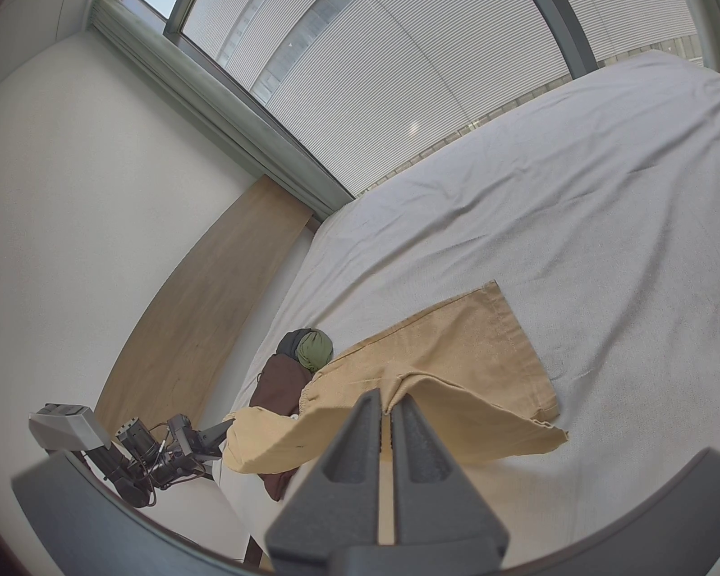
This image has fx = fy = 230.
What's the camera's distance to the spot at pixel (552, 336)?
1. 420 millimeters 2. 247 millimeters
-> 2. 247 millimeters
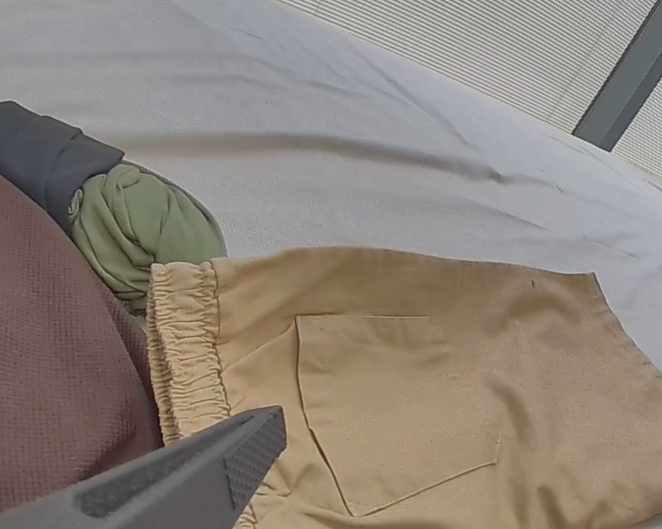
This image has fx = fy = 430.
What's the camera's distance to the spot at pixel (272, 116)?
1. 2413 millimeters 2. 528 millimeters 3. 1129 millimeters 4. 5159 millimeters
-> 2. 528 millimeters
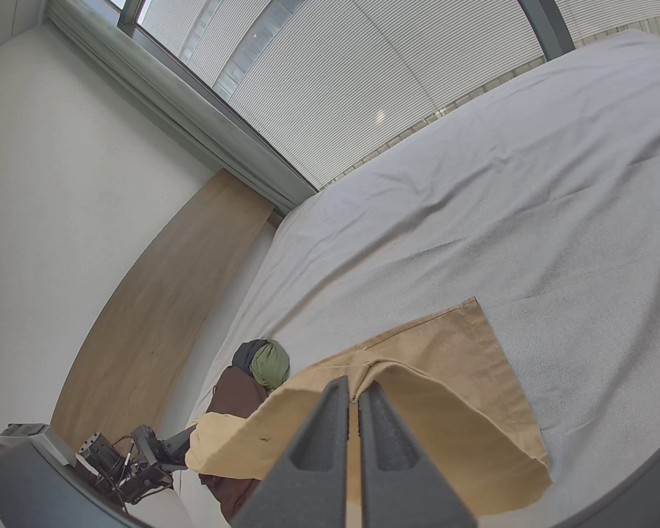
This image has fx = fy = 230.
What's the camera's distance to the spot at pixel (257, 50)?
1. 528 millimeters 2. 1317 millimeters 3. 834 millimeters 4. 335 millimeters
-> 3. 834 millimeters
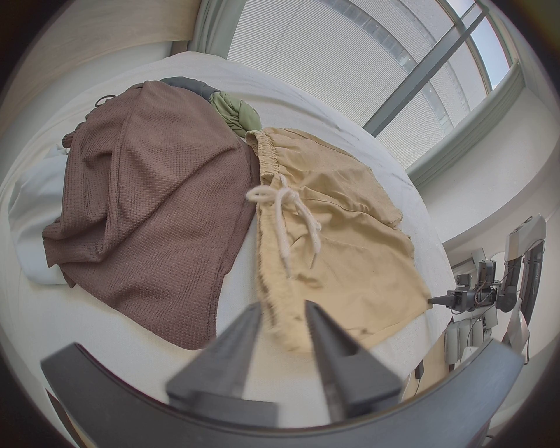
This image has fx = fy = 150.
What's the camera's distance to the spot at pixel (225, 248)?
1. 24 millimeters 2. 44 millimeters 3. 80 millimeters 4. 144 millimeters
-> 4. 144 millimeters
